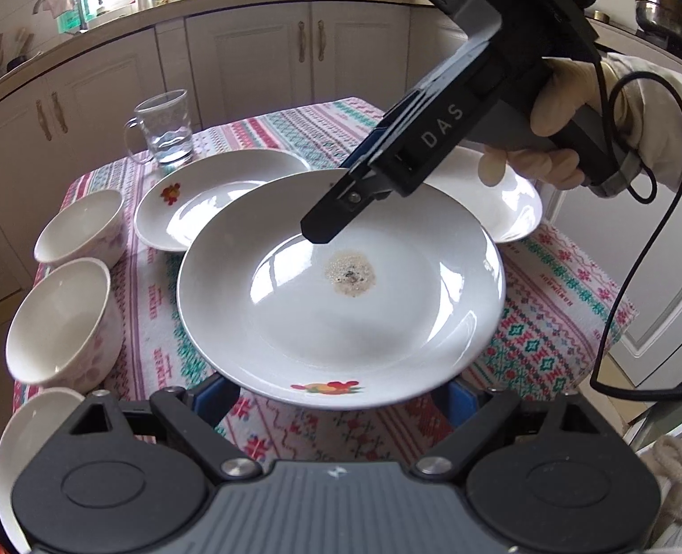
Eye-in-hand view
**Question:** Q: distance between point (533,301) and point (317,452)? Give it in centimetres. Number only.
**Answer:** 20.3

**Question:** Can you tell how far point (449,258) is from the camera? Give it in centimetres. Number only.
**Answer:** 18.6

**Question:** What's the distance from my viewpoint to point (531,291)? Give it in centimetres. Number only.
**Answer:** 24.9

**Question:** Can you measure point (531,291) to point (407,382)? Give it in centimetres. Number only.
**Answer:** 18.2

